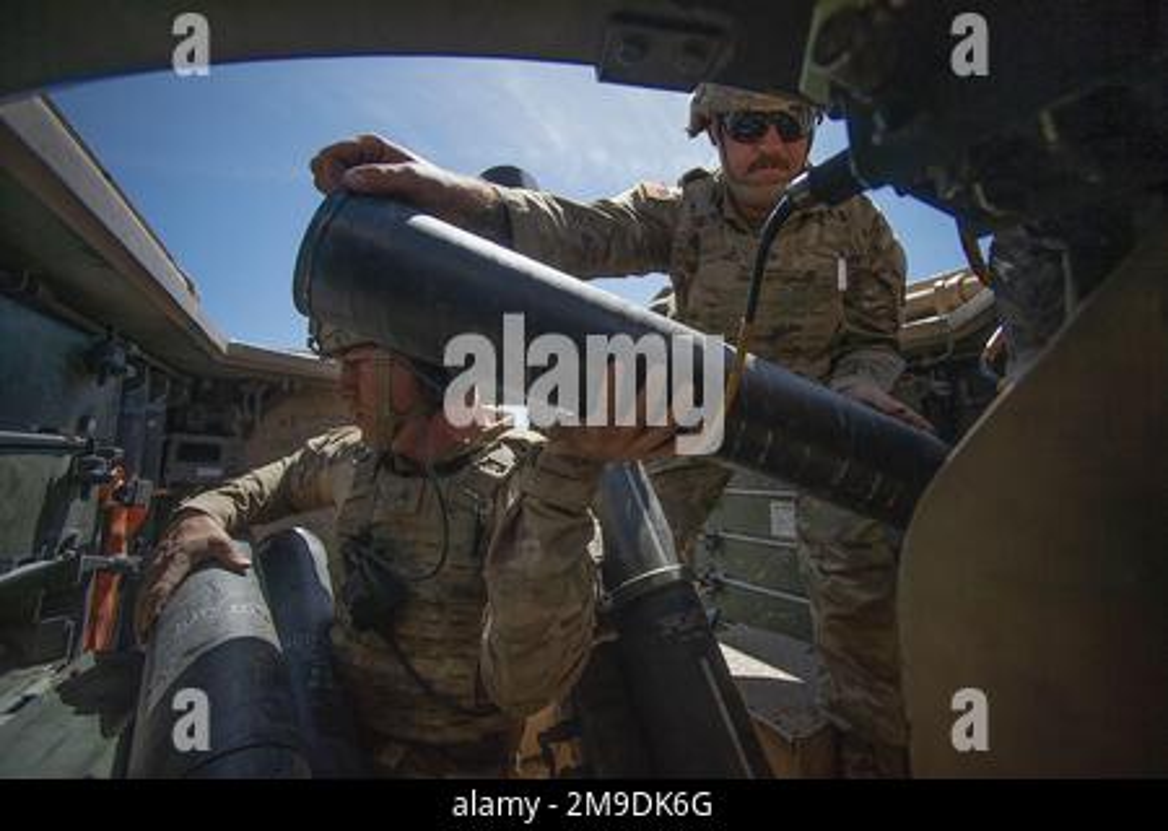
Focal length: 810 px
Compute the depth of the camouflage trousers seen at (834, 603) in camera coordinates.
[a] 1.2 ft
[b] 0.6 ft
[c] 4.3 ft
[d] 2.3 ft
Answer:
c
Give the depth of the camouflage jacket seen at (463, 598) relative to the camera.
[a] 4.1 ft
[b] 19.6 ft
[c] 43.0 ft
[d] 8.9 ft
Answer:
a
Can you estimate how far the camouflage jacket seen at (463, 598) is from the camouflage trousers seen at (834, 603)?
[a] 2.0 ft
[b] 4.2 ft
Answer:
a
